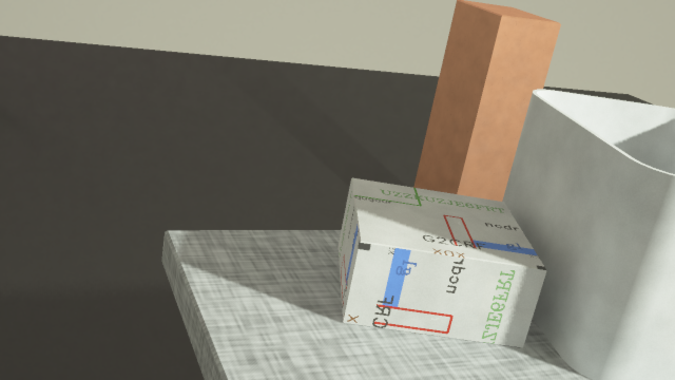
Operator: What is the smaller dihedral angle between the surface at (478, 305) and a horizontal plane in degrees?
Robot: 90
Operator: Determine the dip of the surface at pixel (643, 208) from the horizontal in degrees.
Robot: 90
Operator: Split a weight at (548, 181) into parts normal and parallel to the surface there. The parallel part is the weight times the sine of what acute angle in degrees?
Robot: 90
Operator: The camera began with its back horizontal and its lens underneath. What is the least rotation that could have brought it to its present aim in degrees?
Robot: 69
